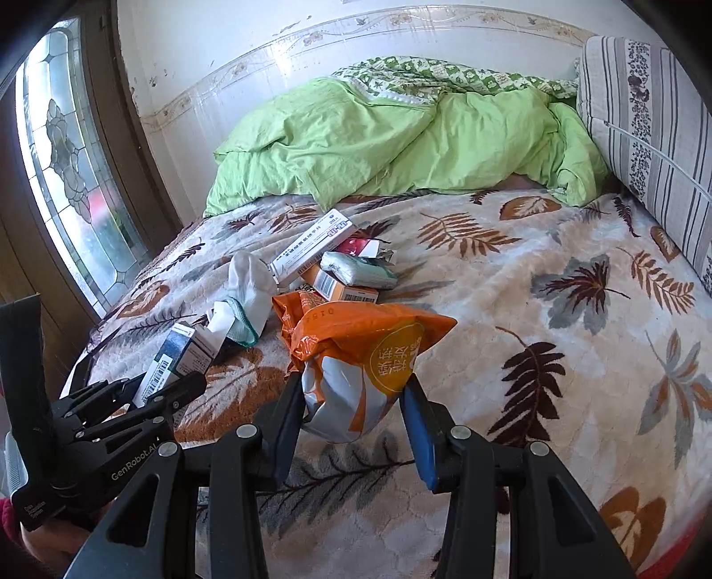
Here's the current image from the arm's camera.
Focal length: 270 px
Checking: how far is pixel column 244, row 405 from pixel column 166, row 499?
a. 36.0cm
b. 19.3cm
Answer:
b
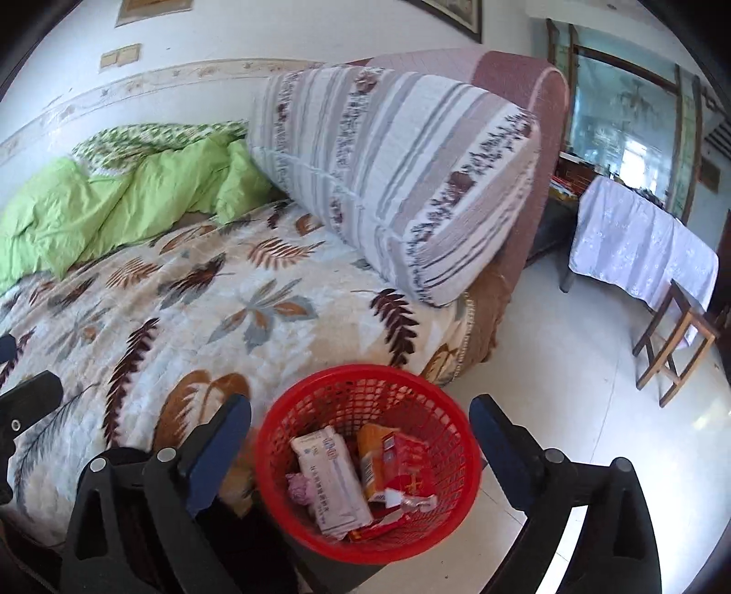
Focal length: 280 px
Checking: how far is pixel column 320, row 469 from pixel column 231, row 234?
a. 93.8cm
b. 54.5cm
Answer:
b
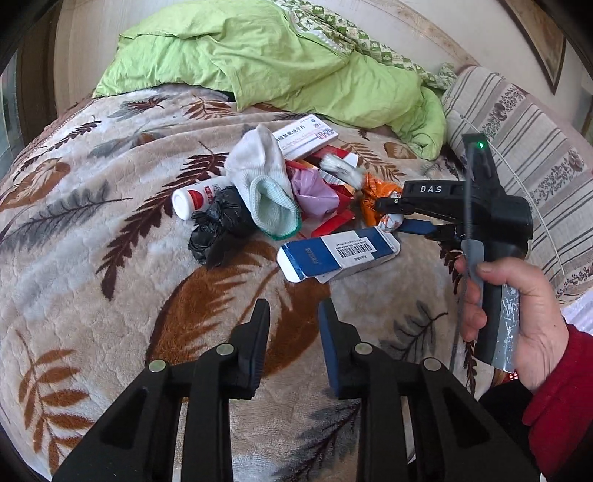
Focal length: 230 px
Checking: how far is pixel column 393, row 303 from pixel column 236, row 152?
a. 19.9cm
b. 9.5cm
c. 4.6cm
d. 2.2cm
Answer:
a
